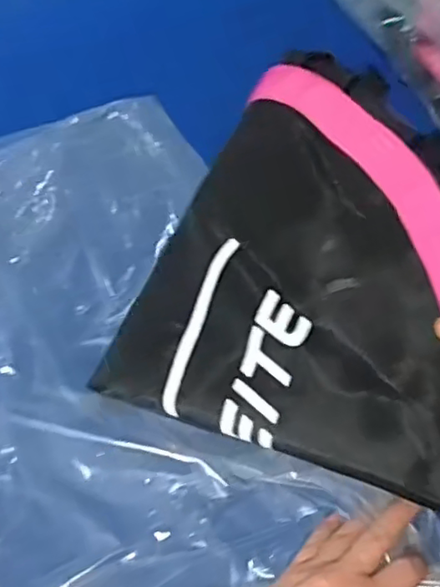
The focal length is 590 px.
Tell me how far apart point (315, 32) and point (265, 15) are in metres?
0.090

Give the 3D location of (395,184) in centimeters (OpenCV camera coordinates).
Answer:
(14.4, -8.8, 47.3)

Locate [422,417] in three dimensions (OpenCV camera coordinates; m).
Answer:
(0.152, 0.094, 0.418)

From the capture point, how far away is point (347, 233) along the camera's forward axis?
0.489 meters

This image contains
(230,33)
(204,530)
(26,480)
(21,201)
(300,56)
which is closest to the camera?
(204,530)

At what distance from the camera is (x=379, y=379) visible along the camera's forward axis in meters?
0.440

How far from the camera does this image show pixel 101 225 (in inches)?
25.79

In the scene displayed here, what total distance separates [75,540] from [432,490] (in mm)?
288

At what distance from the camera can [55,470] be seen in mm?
515

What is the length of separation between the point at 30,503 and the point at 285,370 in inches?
9.34

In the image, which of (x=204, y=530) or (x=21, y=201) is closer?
(x=204, y=530)

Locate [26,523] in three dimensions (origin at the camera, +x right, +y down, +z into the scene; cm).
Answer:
(-15.2, 18.9, 50.0)

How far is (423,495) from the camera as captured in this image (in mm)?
398

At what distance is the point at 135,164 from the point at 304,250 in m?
0.287

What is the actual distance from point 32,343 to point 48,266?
0.080 meters

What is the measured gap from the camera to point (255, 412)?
0.460m

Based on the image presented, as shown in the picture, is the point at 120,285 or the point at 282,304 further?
the point at 120,285

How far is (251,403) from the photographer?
18.21 inches

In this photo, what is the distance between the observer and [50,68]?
38.17 inches

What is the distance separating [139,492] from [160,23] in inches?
31.10

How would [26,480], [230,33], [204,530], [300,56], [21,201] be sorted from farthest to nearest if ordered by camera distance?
[230,33], [21,201], [300,56], [26,480], [204,530]

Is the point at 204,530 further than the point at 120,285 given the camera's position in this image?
No

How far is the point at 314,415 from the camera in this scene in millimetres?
448
